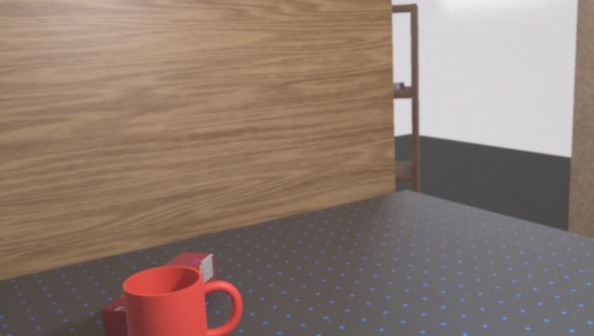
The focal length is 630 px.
Query: So how far away from us is the spot at pixel column 377, row 143 in this picture?
Result: 1234 millimetres
Query: What's the depth of the mug at column 174, row 306 in this frame?
Result: 564 millimetres
Query: How far into the scene is the spot at pixel column 36, row 17, counting from the camera?
Result: 872 millimetres
